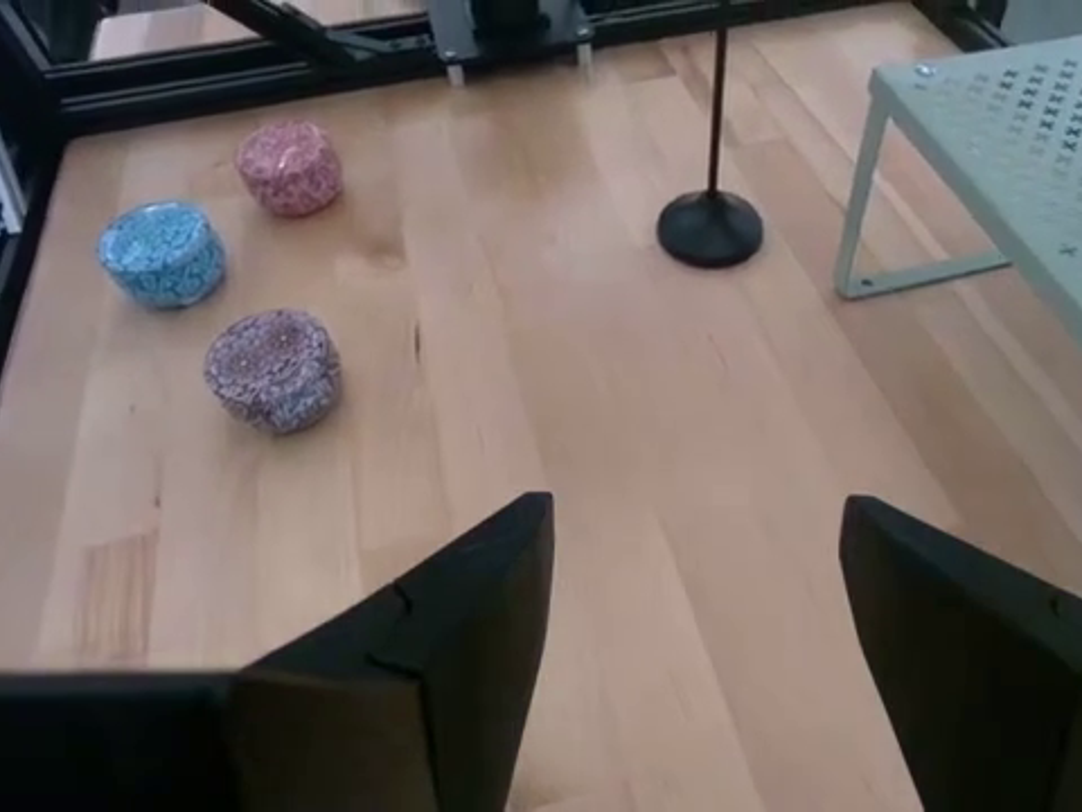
What would you say the width of the blue tin is? Tell me briefly. The blue tin is approximately 60 millimetres in width.
How far is the blue tin from where the picture was taken? Tell me briefly. Seen from the camera, the blue tin lies at a depth of 419 millimetres.
